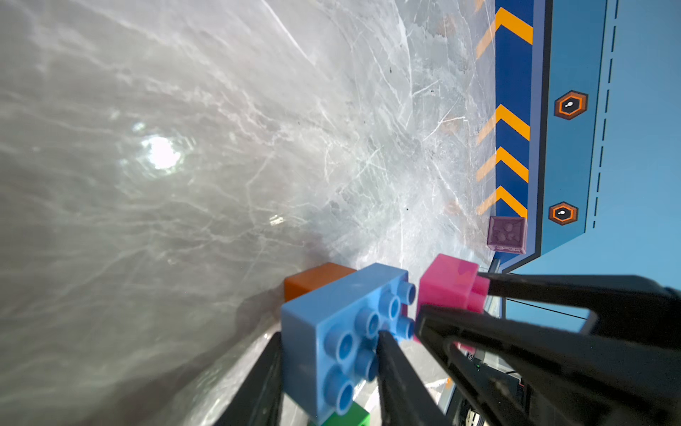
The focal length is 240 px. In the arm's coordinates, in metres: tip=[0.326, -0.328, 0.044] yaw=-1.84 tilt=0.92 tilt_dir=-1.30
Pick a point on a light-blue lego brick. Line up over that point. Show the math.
Light-blue lego brick: at (334, 320)
Spot straight below the gripper: (333, 344)
Error right in the image ≈ -0.011 m
Error up in the image ≈ 0.017 m
Image right, in the arm's axes = (cos(yaw), sin(yaw)) = (cos(-1.84), sin(-1.84)) = (-0.266, -0.964)
Image up, in the arm's axes = (-sin(yaw), cos(yaw)) = (0.964, -0.266)
Move = error right · image right + error up · image up = -0.011 · (-0.266, -0.964) + 0.017 · (0.964, -0.266) = (0.019, 0.006) m
New position = tip + move = (0.326, -0.328) + (0.019, 0.006) = (0.345, -0.322) m
Distance to move = √(0.019² + 0.006²) = 0.01992 m
Lined up before moving (within 0.02 m)? 0.01992 < 0.02, so yes
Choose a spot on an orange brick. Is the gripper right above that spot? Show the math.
Orange brick: at (313, 278)
Spot straight below the gripper: (333, 344)
Error right in the image ≈ 0.007 m (measured parallel to the ground, though from here the point appears left of the landing spot)
Error up in the image ≈ 0.019 m
Image right, in the arm's axes = (cos(yaw), sin(yaw)) = (cos(-1.84), sin(-1.84)) = (-0.266, -0.964)
Image up, in the arm's axes = (-sin(yaw), cos(yaw)) = (0.964, -0.266)
Move = error right · image right + error up · image up = 0.007 · (-0.266, -0.964) + 0.019 · (0.964, -0.266) = (0.016, -0.012) m
New position = tip + move = (0.326, -0.328) + (0.016, -0.012) = (0.342, -0.340) m
Distance to move = √(0.016² + (-0.012)²) = 0.02000 m
Lined up (within 0.02 m)? 0.02000 ≥ 0.02, so no
